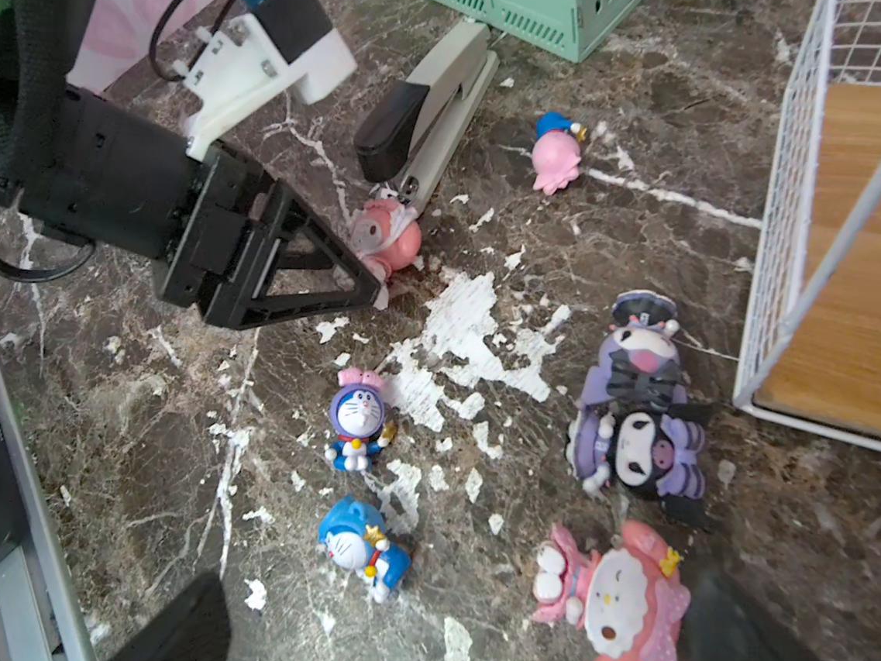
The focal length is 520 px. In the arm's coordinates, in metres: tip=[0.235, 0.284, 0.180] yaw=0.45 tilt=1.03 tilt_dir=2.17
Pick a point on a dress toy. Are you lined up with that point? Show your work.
Dress toy: at (611, 605)
Spot straight below the gripper: (545, 627)
Offset right in the picture ~ 0.029 m
Offset up in the picture ~ 0.006 m
Picture right, in the arm's axes = (cos(yaw), sin(yaw)) = (cos(0.45), sin(0.45)) = (0.900, 0.435)
Picture up, in the arm's axes = (-sin(yaw), cos(yaw)) = (-0.435, 0.900)
Move = offset right * picture right + offset up * picture up = 0.029 * (0.900, 0.435) + 0.006 * (-0.435, 0.900) = (0.023, 0.018) m
Goal = tip + move = (0.235, 0.284) + (0.023, 0.018) = (0.258, 0.302) m
Length of the move = sqrt(0.023**2 + 0.018**2) = 0.029 m
Lined up (within 0.02 m)? 0.029 >= 0.02, so no
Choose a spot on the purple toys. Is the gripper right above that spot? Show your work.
Purple toys: at (634, 404)
Spot straight below the gripper: (545, 627)
Offset right in the picture ~ 0.050 m
Offset up in the picture ~ 0.085 m
Picture right, in the arm's axes = (cos(yaw), sin(yaw)) = (cos(0.45), sin(0.45)) = (0.900, 0.435)
Picture up, in the arm's axes = (-sin(yaw), cos(yaw)) = (-0.435, 0.900)
Move = offset right * picture right + offset up * picture up = 0.050 * (0.900, 0.435) + 0.085 * (-0.435, 0.900) = (0.008, 0.098) m
Goal = tip + move = (0.235, 0.284) + (0.008, 0.098) = (0.243, 0.382) m
Length of the move = sqrt(0.008**2 + 0.098**2) = 0.098 m
Lined up (within 0.02 m)? 0.098 >= 0.02, so no
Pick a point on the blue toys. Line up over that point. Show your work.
Blue toys: at (358, 415)
Spot straight below the gripper: (545, 627)
Offset right in the picture ~ -0.090 m
Offset up in the picture ~ 0.090 m
Picture right, in the arm's axes = (cos(yaw), sin(yaw)) = (cos(0.45), sin(0.45)) = (0.900, 0.435)
Picture up, in the arm's axes = (-sin(yaw), cos(yaw)) = (-0.435, 0.900)
Move = offset right * picture right + offset up * picture up = -0.090 * (0.900, 0.435) + 0.090 * (-0.435, 0.900) = (-0.120, 0.042) m
Goal = tip + move = (0.235, 0.284) + (-0.120, 0.042) = (0.115, 0.326) m
Length of the move = sqrt((-0.120)**2 + 0.042**2) = 0.127 m
Lined up before moving (within 0.02 m)? 0.127 >= 0.02, so no
